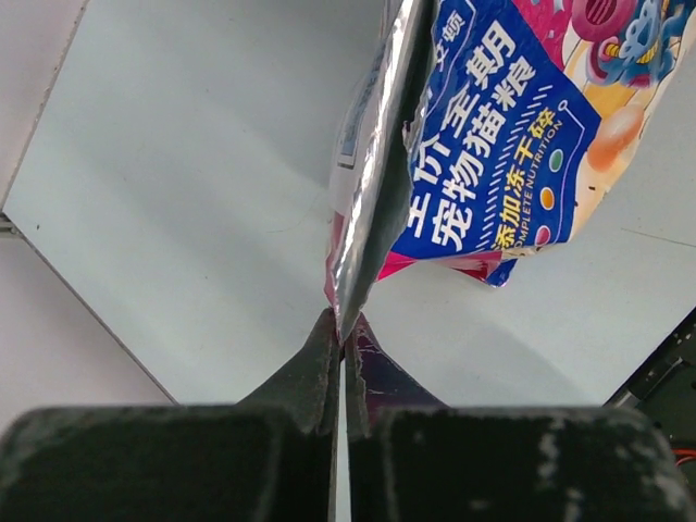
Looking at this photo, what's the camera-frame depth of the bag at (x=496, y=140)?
The bag at (x=496, y=140) lies at roughly 20 cm from the camera.

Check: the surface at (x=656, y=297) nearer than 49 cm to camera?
yep

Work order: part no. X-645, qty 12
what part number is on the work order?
The part number is X-645.

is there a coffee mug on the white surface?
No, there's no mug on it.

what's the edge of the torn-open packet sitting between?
between the gripper's two fingertips

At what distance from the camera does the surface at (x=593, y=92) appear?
The distance from the camera to the surface at (x=593, y=92) is 22 cm.

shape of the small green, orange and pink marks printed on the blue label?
round dots

